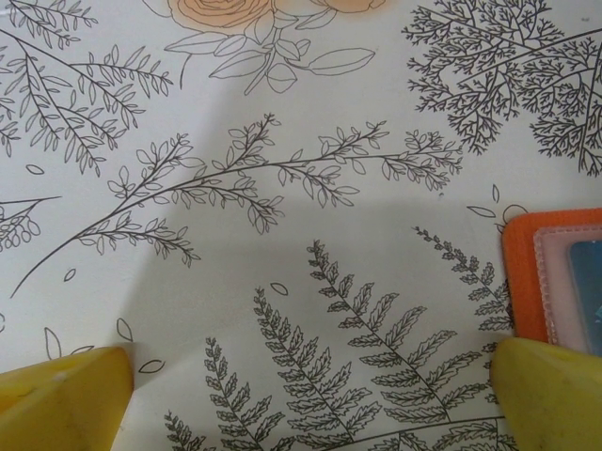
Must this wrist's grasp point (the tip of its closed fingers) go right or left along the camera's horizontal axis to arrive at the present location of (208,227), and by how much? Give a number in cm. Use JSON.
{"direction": "left", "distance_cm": 2.9}

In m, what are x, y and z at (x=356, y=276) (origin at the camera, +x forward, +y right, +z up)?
(0.099, 0.014, -0.014)

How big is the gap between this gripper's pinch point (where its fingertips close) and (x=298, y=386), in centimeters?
0.8

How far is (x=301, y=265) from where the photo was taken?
0.10 m

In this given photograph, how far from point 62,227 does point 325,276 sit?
76 millimetres

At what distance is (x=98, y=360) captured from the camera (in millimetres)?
82

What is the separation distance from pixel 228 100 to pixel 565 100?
100 mm

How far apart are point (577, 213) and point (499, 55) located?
2.05 inches

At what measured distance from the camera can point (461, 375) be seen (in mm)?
93

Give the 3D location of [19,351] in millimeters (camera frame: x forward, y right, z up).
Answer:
(97, -76, -34)

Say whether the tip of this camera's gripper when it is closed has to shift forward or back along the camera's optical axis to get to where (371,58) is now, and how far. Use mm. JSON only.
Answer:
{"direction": "forward", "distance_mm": 17}

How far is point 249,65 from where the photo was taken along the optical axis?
4.40 inches

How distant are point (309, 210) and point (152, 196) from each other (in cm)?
4.5

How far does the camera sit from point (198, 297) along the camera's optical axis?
3.89 inches

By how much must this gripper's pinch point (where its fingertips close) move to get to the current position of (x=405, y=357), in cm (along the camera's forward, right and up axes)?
(0.1, 2.5, 0.0)

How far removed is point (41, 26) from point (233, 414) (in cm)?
13.2

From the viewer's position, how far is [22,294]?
0.328ft

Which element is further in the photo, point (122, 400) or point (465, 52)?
point (465, 52)

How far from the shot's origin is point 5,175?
107 mm

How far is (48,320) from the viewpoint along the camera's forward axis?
98 millimetres

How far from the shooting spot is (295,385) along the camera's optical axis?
9.4 cm

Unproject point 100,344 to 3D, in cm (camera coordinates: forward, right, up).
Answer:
(9.7, -5.5, -3.2)
